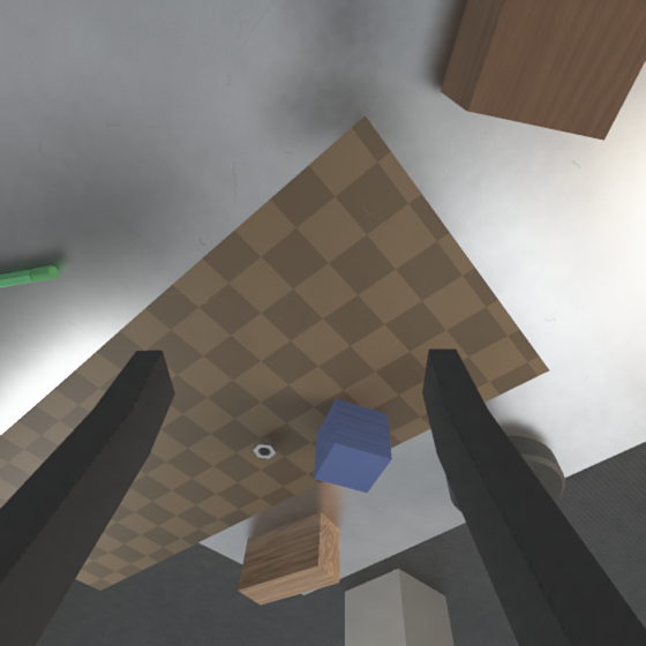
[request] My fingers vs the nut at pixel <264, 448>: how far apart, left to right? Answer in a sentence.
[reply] I'd say 4.4 cm left.
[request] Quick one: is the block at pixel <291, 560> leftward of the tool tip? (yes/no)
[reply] Yes
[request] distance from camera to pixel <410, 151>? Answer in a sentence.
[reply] That's 22.9 cm.
